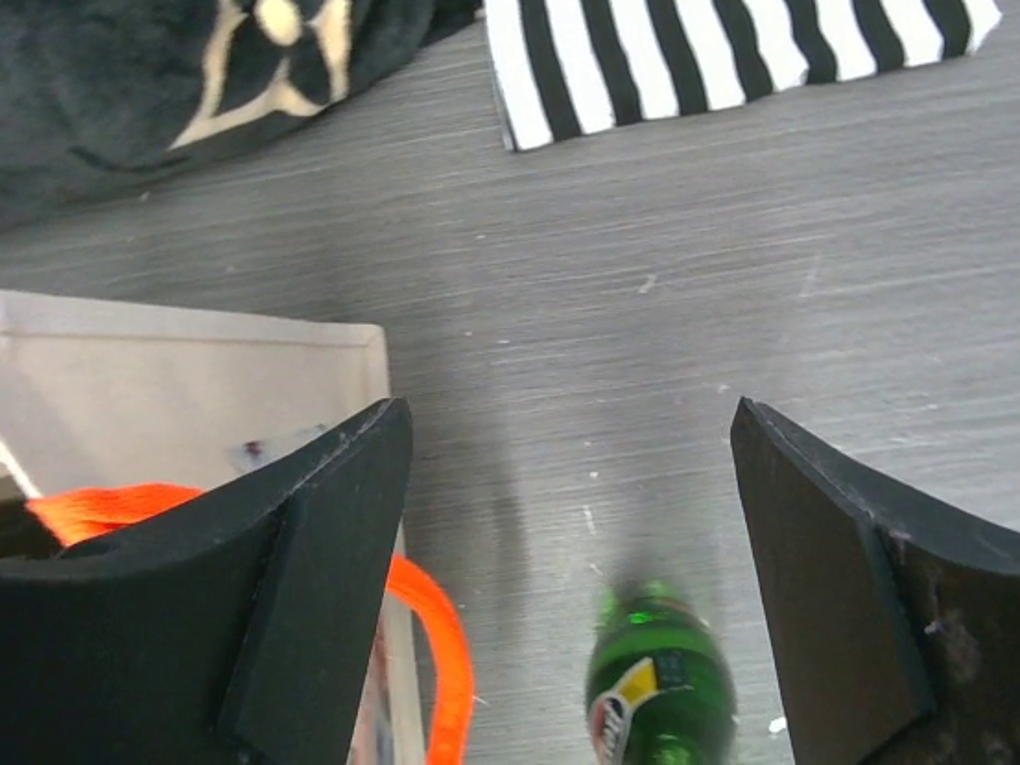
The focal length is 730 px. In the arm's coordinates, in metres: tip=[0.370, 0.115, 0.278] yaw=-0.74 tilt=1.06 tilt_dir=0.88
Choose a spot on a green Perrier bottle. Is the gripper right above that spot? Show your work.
Green Perrier bottle: pixel (661, 708)
Where the gripper would land: (616, 449)
Error right in the image: about 0.020 m
Error up in the image: about -0.098 m
Image right, in the arm's axes = (cos(yaw), sin(yaw)) = (cos(-0.74), sin(-0.74)) = (0.738, -0.674)
Image up, in the arm's axes = (-sin(yaw), cos(yaw)) = (0.674, 0.738)
Move = error right * image right + error up * image up = 0.020 * (0.738, -0.674) + (-0.098) * (0.674, 0.738) = (-0.051, -0.086) m
New position = tip + move = (0.370, 0.115) + (-0.051, -0.086) = (0.319, 0.029) m
Length of the move = sqrt((-0.051)^2 + (-0.086)^2) = 0.100 m
Lined up (within 0.02 m)? 0.100 >= 0.02, so no
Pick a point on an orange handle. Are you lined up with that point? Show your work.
Orange handle: pixel (80, 515)
Where the gripper would land: (616, 449)
Error right in the image: about -0.121 m
Error up in the image: about -0.021 m
Image right, in the arm's axes = (cos(yaw), sin(yaw)) = (cos(-0.74), sin(-0.74)) = (0.738, -0.674)
Image up, in the arm's axes = (-sin(yaw), cos(yaw)) = (0.674, 0.738)
Move = error right * image right + error up * image up = -0.121 * (0.738, -0.674) + (-0.021) * (0.674, 0.738) = (-0.103, 0.066) m
New position = tip + move = (0.370, 0.115) + (-0.103, 0.066) = (0.267, 0.181) m
Length of the move = sqrt((-0.103)^2 + 0.066^2) = 0.122 m
Lined up (within 0.02 m)? 0.122 >= 0.02, so no
